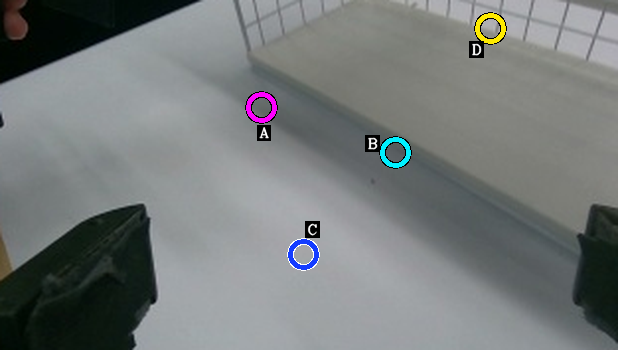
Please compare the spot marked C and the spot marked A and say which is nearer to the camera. The nearer one is the spot marked C.
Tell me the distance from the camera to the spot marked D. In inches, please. About 15.1 in.
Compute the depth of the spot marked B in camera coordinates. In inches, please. It's roughly 11.5 in from the lens.
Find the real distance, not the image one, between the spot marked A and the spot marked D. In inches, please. 8.6 in or so.
